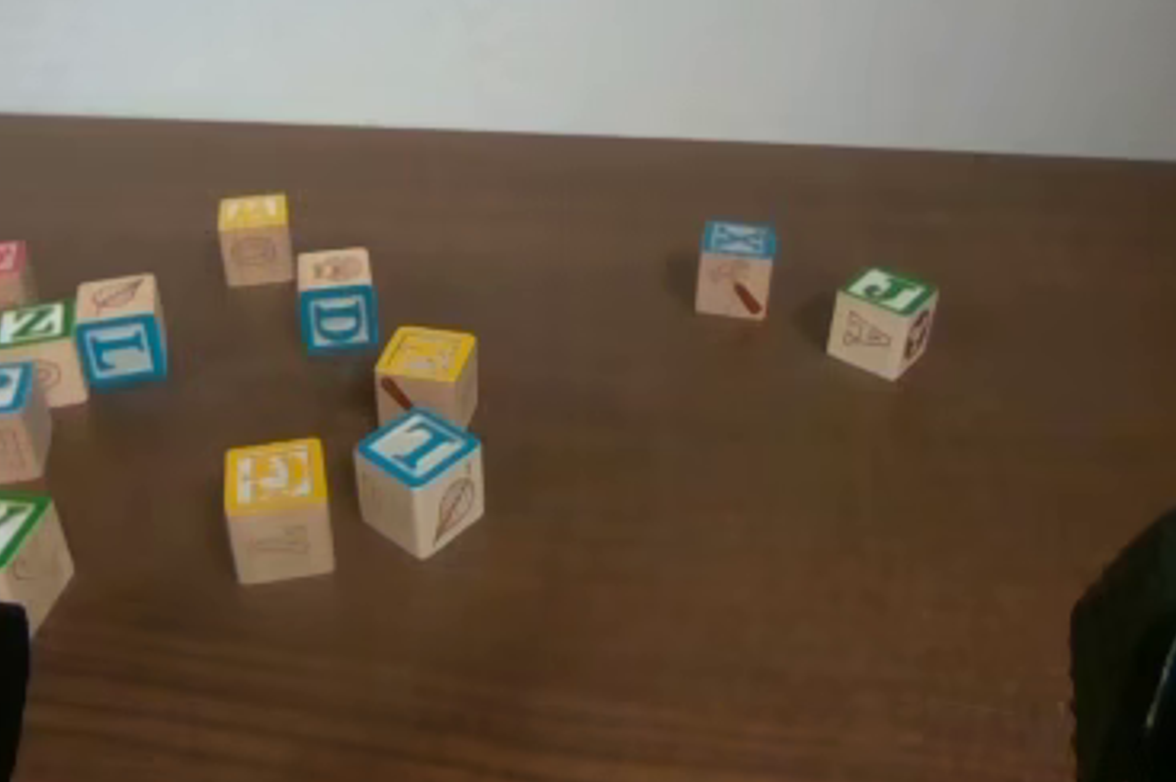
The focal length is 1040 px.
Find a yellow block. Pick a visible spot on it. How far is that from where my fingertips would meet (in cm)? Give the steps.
Where the fingertips would meet: pixel (501, 631), depth ≈ 9.5 cm
Yellow block: pixel (273, 472), depth ≈ 33.1 cm
Forward = object depth − fingertip depth = 33.1 − 9.5 = 23.6 cm
Right of the fingertips ≈ -7.3 cm
Down from the fingertips ≈ 3.6 cm
Total distance = √(forward² + right² + down²) = √(23.6² + (-7.3)² + 3.6²) = 25.0 cm
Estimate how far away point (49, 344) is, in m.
0.400
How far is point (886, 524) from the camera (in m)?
0.356
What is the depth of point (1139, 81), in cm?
60.0
